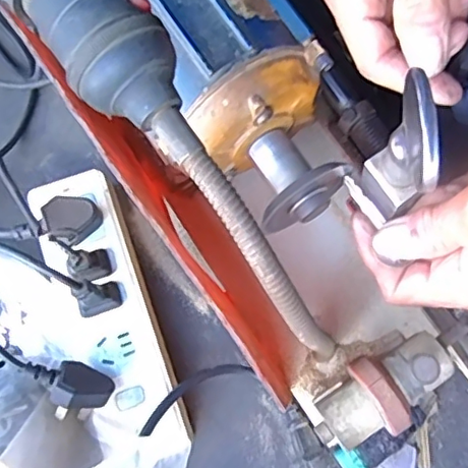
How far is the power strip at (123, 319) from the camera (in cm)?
39.9
